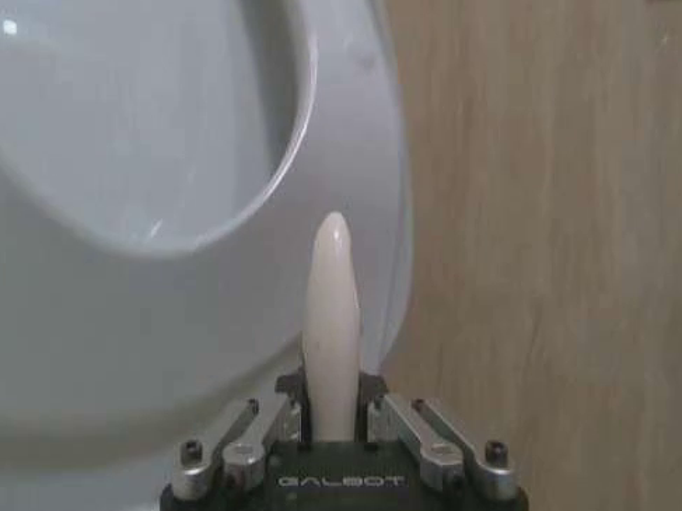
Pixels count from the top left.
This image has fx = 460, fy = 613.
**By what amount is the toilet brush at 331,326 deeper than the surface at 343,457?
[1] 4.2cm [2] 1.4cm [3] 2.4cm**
1

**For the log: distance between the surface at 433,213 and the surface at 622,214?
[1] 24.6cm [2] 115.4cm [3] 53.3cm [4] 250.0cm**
1

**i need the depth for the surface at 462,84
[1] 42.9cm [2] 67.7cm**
2

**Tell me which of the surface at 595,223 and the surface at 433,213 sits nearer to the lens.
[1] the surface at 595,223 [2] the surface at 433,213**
1

